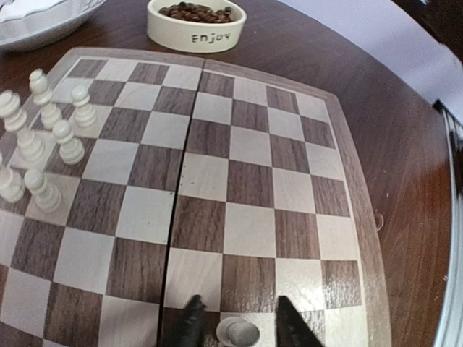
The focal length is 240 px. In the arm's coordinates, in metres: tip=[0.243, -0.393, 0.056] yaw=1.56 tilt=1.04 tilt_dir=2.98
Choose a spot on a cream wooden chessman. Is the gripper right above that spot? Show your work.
Cream wooden chessman: pixel (239, 333)
Going straight down, the gripper lands at: (230, 309)
Error right in the image ≈ -0.003 m
Error up in the image ≈ -0.011 m
Image right, in the arm's axes = (cos(yaw), sin(yaw)) = (cos(1.56), sin(1.56)) = (0.011, 1.000)
Image up, in the arm's axes = (-sin(yaw), cos(yaw)) = (-1.000, 0.011)
Move = error right · image right + error up · image up = -0.003 · (0.011, 1.000) + (-0.011) · (-1.000, 0.011) = (0.011, -0.003) m
Target = tip + move = (0.243, -0.393) + (0.011, -0.003) = (0.254, -0.396) m
Length of the move = √(0.011² + (-0.003)²) = 0.011 m
Lined up (within 0.02 m)? 0.011 < 0.02, so yes
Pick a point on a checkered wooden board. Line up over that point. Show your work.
Checkered wooden board: pixel (253, 180)
Going straight down, the gripper lands at: (230, 309)
Error right in the image ≈ 0.012 m
Error up in the image ≈ 0.078 m
Image right, in the arm's axes = (cos(yaw), sin(yaw)) = (cos(1.56), sin(1.56)) = (0.011, 1.000)
Image up, in the arm's axes = (-sin(yaw), cos(yaw)) = (-1.000, 0.011)
Move = error right · image right + error up · image up = 0.012 · (0.011, 1.000) + 0.078 · (-1.000, 0.011) = (-0.078, 0.013) m
Target = tip + move = (0.243, -0.393) + (-0.078, 0.013) = (0.165, -0.380) m
Length of the move = √((-0.078)² + 0.013²) = 0.079 m
Already lined up (within 0.02 m)? 0.079 ≥ 0.02, so no
